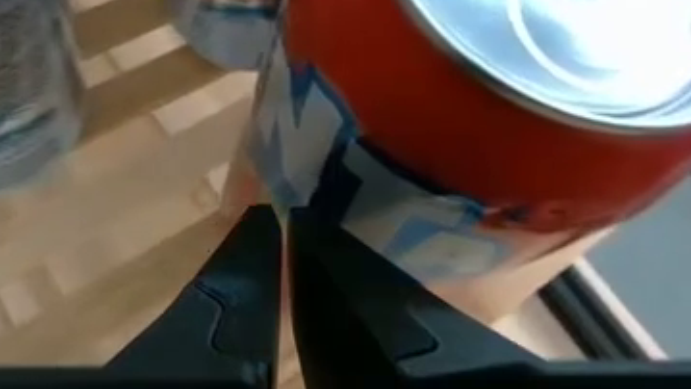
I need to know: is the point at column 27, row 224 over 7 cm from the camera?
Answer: yes
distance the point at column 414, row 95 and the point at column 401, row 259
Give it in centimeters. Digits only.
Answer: 3.3
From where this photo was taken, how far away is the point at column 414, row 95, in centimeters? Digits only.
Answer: 8.1
